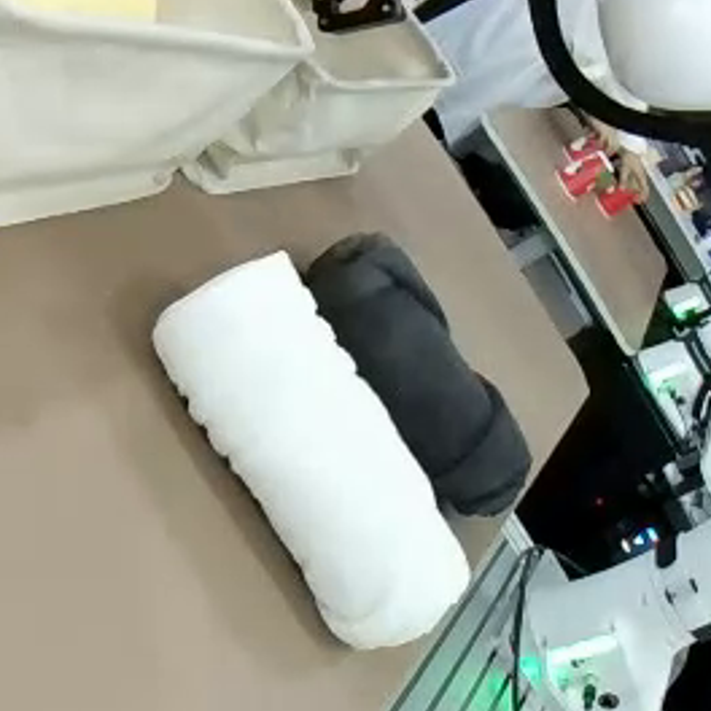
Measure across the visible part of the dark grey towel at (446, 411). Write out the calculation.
Actual span ~ 21.3 cm
Edge pixels: (340, 244), (508, 507)
Span in the image = sqrt((508 - 340)**2 + (507 - 244)**2) = 312 px
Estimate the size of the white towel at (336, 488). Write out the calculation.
Actual span ~ 20.9 cm
Edge pixels: (206, 283), (427, 631)
Span in the image = sqrt((427 - 206)**2 + (631 - 283)**2) = 412 px
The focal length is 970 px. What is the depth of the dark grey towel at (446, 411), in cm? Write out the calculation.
Distance = focal length * actual span / span in the image = 970 * 21.3 / 312 = 66.2 cm
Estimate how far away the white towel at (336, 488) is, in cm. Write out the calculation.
Distance = focal length * actual span / span in the image = 970 * 20.9 / 412 = 49.2 cm
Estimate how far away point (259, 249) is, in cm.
64.9
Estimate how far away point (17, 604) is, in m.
0.370
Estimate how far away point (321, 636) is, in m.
0.518
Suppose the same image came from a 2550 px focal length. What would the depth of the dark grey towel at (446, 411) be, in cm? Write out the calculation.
Distance = focal length * actual span / span in the image = 2550 * 21.3 / 312 = 174.1 cm
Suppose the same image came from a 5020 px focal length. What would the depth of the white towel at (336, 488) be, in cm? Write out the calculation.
Distance = focal length * actual span / span in the image = 5020 * 20.9 / 412 = 254.7 cm
